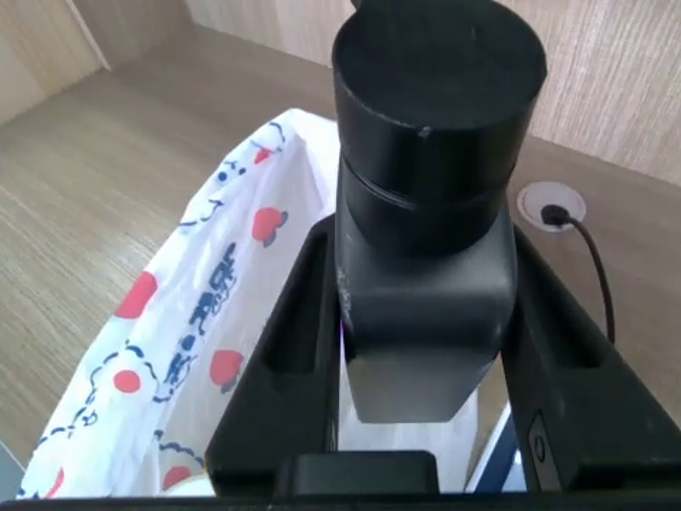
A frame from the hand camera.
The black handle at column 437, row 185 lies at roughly 6.7 centimetres from the camera.
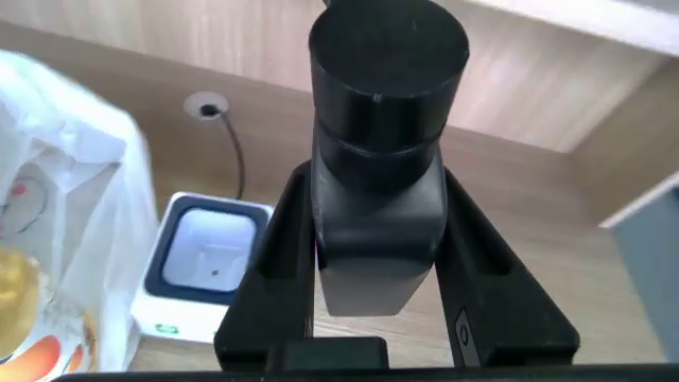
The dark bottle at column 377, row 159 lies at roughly 7.4 centimetres from the camera.
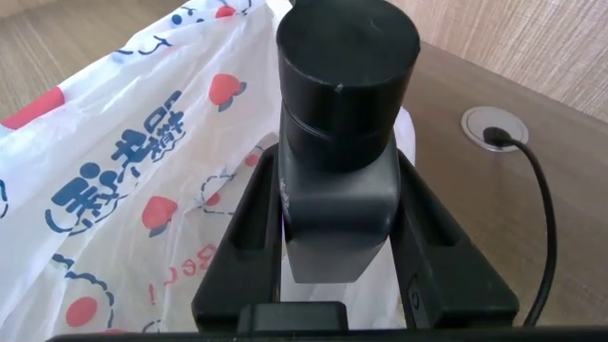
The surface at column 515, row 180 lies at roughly 25.4 centimetres from the camera.
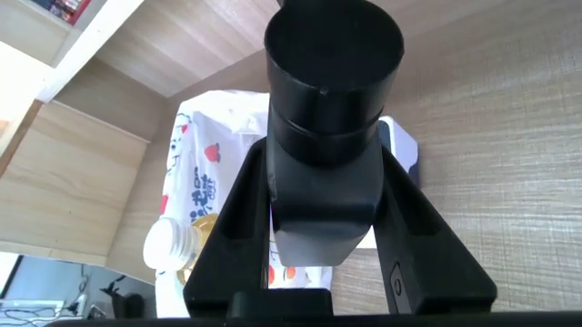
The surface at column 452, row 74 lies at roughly 31.7 centimetres from the camera.
